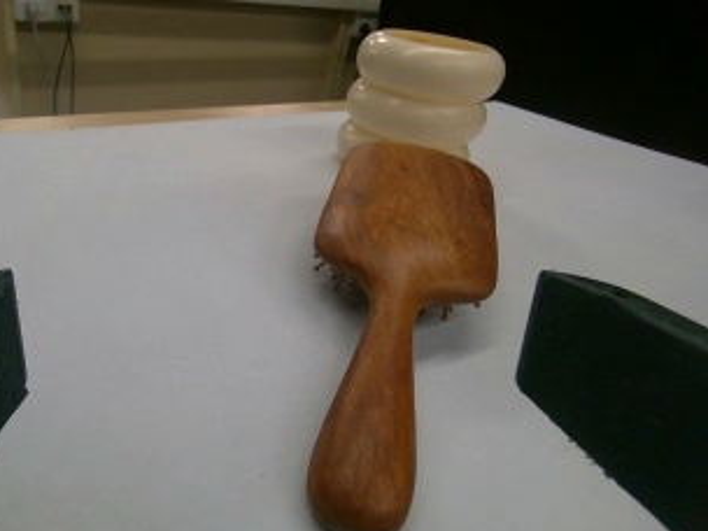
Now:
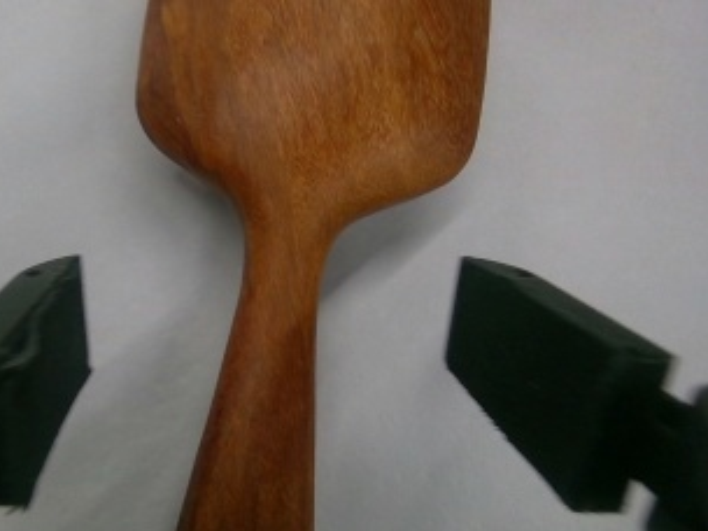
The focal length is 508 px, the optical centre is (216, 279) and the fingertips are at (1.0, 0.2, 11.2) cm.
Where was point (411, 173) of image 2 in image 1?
[464, 281]
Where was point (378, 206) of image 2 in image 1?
[444, 295]
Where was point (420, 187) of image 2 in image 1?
[469, 294]
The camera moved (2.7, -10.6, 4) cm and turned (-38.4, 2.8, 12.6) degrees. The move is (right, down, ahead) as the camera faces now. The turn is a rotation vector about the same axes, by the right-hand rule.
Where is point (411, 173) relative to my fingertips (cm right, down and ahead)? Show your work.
Match in image 1: (464, 281)
Lens distortion: small
Corrected for the turn = (464, 281) rotated by (38.4, -2.8, -12.6) degrees = (453, -190)
Disparity in y = -190 − 173 = -363 px
Pixels from centre = -190 − 279 = -469 px
Depth = (focal length × move down − pixels from centre × move ahead) / disparity = (508 × (-10.6) − (-469) × 4) / (-363) = (-5384.8 − (-1876)) / (-363) = -3508.8 / (-363) = 9.7 cm
Right of the camera = (x − centre x) × depth / focal length = (411 − 216) × 9.7 / 508 = 3.7 cm
Down from the camera = (y − centre y) × depth / focal length = (173 − 279) × 9.7 / 508 = -2.0 cm
Offset = (right, down, depth) − fingertips = (3.7, -2.0, 9.7) − (1.0, 0.2, 11.2) = (2.7, -2.2, -1.5) cm
If I closed now, would that point be between the fingertips? no
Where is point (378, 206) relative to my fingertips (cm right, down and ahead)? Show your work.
Match in image 1: (444, 295)
Lens distortion: small
Corrected for the turn = (444, 295) rotated by (38.4, -2.8, -12.6) degrees = (427, -160)
Disparity in y = -160 − 206 = -366 px
Pixels from centre = -160 − 279 = -439 px
Depth = (focal length × move down − pixels from centre × move ahead) / disparity = (508 × (-10.6) − (-439) × 4) / (-366) = (-5384.8 − (-1756)) / (-366) = -3628.8 / (-366) = 9.9 cm
Right of the camera = (x − centre x) × depth / focal length = (378 − 216) × 9.9 / 508 = 3.2 cm
Down from the camera = (y − centre y) × depth / focal length = (206 − 279) × 9.9 / 508 = -1.4 cm
Offset = (right, down, depth) − fingertips = (3.2, -1.4, 9.9) − (1.0, 0.2, 11.2) = (2.2, -1.6, -1.3) cm
If I closed now, would that point be between the fingertips? no
